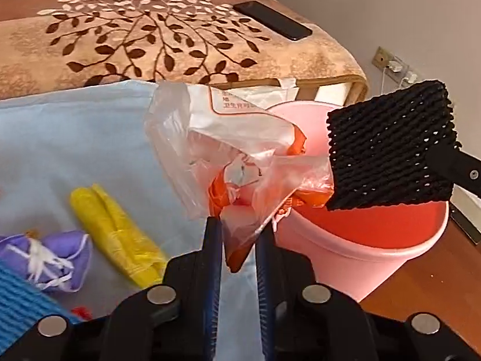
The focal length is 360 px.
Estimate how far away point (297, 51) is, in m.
0.61
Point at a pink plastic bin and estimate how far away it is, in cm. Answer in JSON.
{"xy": [353, 250], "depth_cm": 25.1}
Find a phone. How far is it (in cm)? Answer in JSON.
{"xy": [254, 9], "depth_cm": 67.8}
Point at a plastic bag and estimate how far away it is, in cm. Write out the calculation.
Pixel: (234, 161)
Endpoints: (177, 193), (277, 116)
Apparent span = √((277 - 177)² + (193 - 116)²) = 126 px
True span ≈ 4.7 cm
Depth = focal length × true span / apparent span = 360 × 4.7 / 126 = 13.4 cm
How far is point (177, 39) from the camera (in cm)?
51.7
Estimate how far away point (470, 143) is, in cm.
115.1
